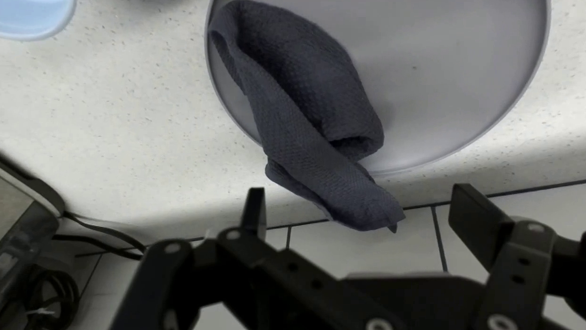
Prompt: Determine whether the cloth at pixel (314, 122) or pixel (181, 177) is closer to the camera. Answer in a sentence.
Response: The cloth at pixel (314, 122) is the nearer one.

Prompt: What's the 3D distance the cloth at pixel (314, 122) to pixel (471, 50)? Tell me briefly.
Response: About 13.7 cm.

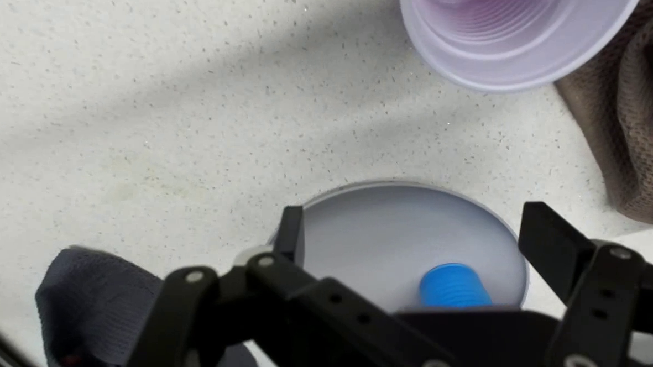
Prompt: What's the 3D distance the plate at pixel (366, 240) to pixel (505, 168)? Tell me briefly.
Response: About 13.8 cm.

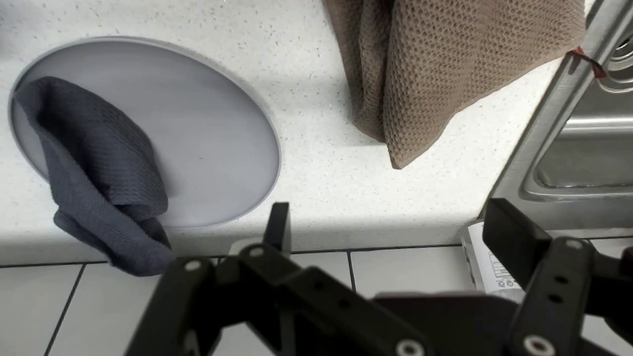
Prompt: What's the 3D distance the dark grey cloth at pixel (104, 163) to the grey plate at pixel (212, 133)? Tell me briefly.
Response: About 10.6 cm.

